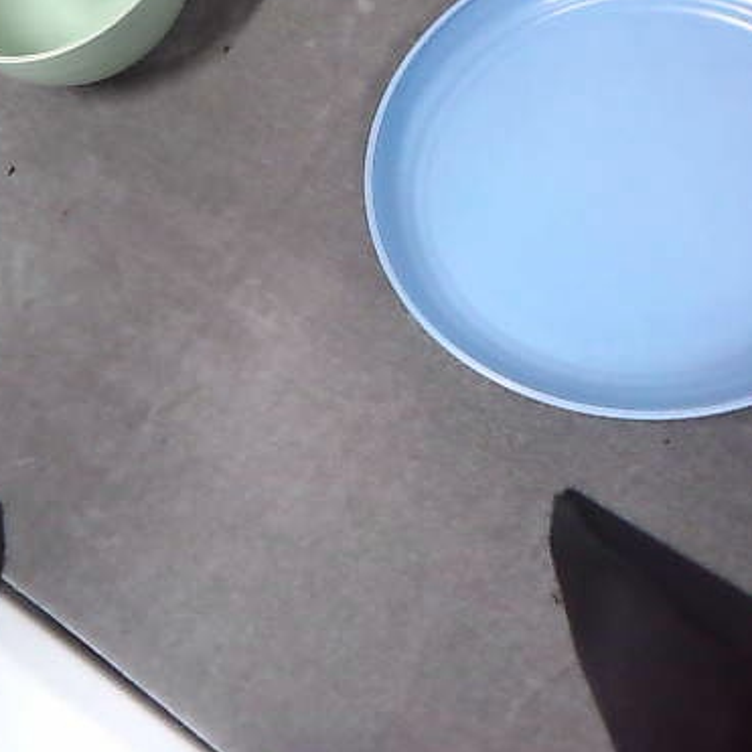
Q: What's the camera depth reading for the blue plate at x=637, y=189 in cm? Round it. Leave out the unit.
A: 36
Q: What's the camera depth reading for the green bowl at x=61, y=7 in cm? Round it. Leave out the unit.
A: 48
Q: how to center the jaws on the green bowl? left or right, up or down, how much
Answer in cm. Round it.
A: left: 11, up: 4
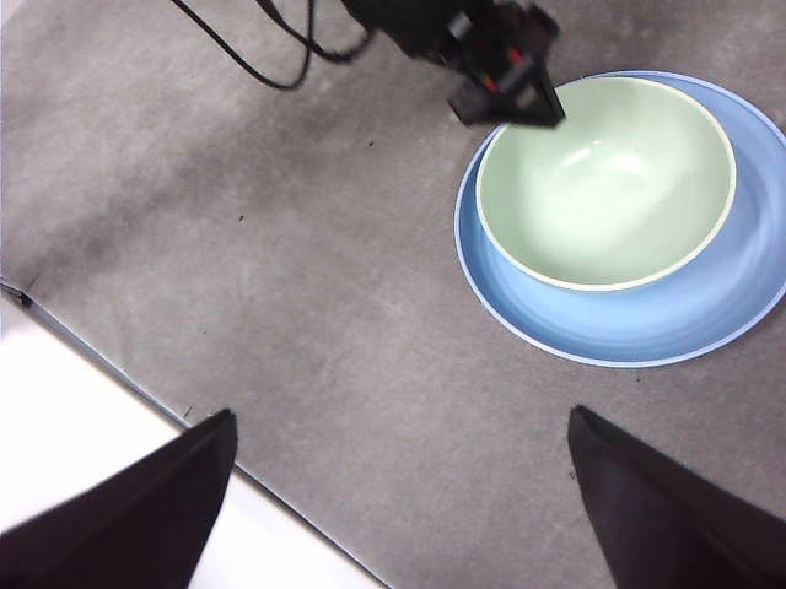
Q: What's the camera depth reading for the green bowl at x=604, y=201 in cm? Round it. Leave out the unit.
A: 37
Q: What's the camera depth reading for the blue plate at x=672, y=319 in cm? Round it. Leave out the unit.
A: 33
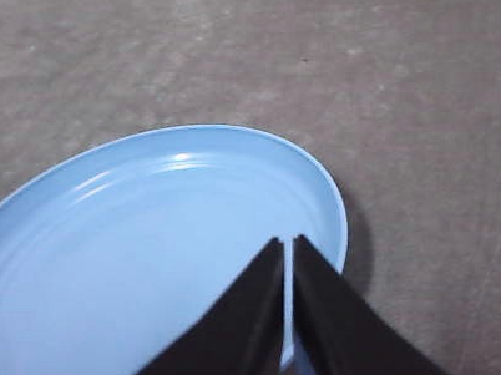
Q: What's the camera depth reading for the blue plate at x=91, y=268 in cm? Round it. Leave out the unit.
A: 30
